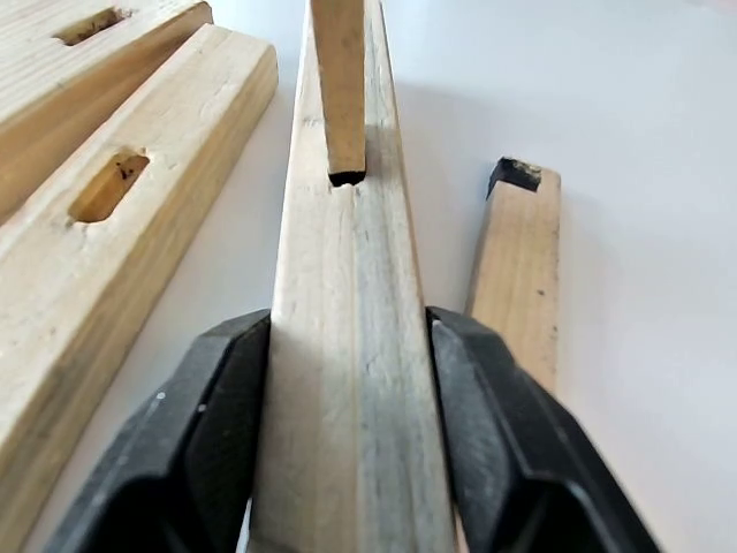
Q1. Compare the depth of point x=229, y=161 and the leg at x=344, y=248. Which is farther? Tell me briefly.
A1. Of point x=229, y=161 and the leg at x=344, y=248, the more remote from the camera is point x=229, y=161.

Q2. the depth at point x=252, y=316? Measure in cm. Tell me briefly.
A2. From the lens, point x=252, y=316 is about 8.6cm away.

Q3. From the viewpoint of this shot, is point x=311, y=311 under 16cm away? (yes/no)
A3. Yes.

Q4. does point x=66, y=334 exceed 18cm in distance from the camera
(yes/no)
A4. No.

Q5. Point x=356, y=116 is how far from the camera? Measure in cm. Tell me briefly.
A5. Point x=356, y=116 has a depth from the camera of 9.4cm.

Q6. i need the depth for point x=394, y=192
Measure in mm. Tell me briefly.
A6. The camera is separated from point x=394, y=192 by 107mm.

